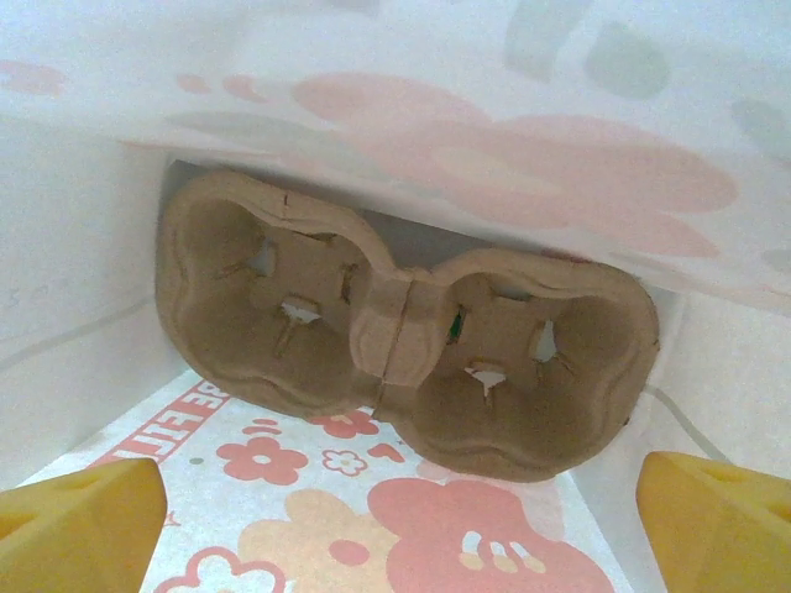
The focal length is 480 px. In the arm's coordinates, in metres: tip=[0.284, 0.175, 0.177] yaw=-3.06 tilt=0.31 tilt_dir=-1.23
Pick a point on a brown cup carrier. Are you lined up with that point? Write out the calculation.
Brown cup carrier: pixel (408, 346)
Going straight down, the gripper lands at: (421, 345)
Gap right in the picture ≈ -0.005 m
Gap up in the picture ≈ -0.001 m
Picture right, in the arm's axes = (cos(yaw), sin(yaw)) = (cos(-3.06), sin(-3.06)) = (-0.997, -0.082)
Picture up, in the arm's axes = (-sin(yaw), cos(yaw)) = (0.082, -0.997)
Move = gap right · picture right + gap up · picture up = -0.005 · (-0.997, -0.082) + (-0.001) · (0.082, -0.997) = (0.005, 0.001) m
New position = tip + move = (0.284, 0.175) + (0.005, 0.001) = (0.289, 0.176) m
Length of the move = √(0.005² + 0.001²) = 0.005 m
Lined up (within 0.02 m)? 0.005 < 0.02, so yes
